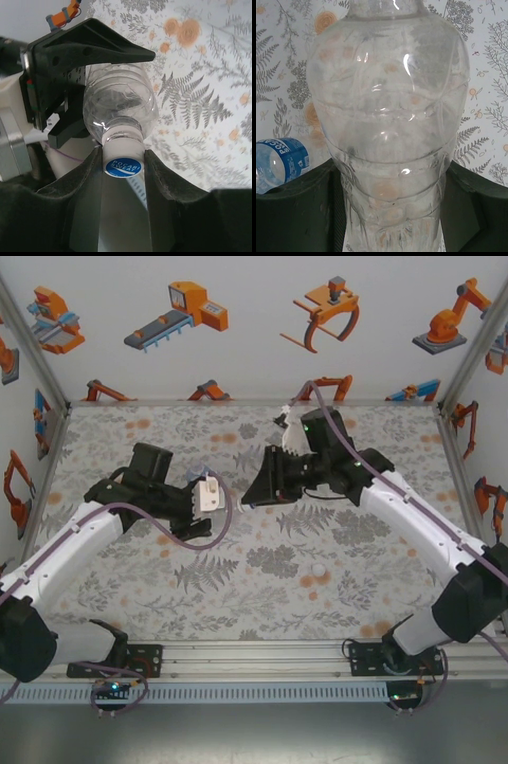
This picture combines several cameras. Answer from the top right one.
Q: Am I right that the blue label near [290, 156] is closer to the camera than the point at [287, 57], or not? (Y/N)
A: Y
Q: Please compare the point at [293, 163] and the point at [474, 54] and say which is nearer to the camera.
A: The point at [293, 163]
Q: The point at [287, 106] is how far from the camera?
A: 354 millimeters
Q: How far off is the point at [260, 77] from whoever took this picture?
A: 367 millimeters
